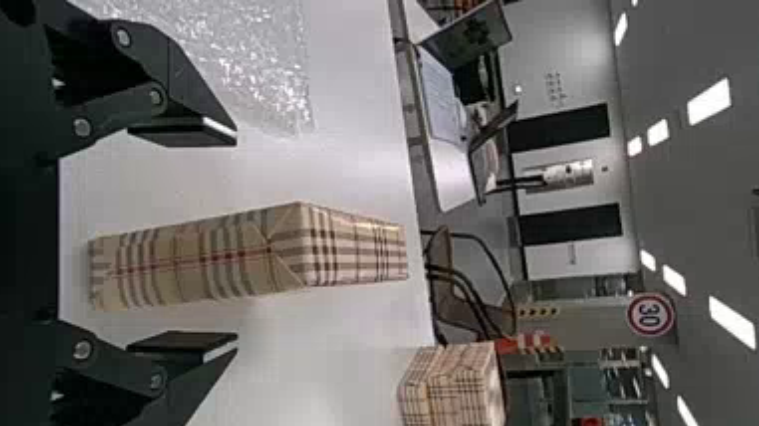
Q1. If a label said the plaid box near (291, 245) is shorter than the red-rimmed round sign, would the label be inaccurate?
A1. no

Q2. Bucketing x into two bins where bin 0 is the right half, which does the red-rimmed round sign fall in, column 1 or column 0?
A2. column 0

